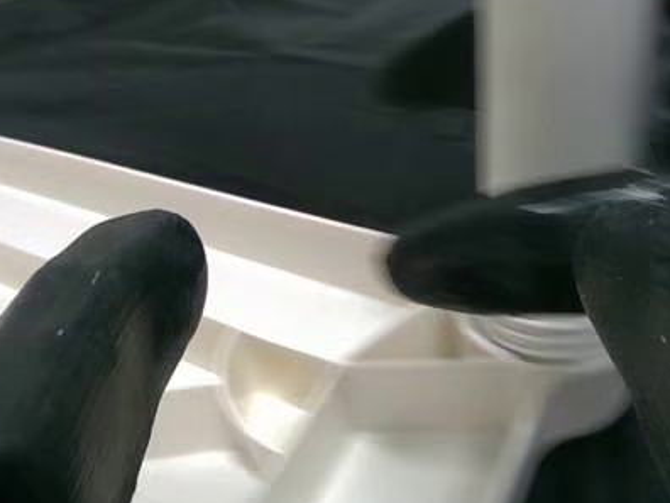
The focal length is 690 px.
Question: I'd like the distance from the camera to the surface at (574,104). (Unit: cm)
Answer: 14.2

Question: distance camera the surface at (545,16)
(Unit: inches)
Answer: 5.4

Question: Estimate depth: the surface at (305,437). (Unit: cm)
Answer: 19.1

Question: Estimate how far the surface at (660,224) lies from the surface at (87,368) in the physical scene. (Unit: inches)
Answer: 2.6

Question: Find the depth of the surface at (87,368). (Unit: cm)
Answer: 6.5

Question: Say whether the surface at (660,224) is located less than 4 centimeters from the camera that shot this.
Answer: nope

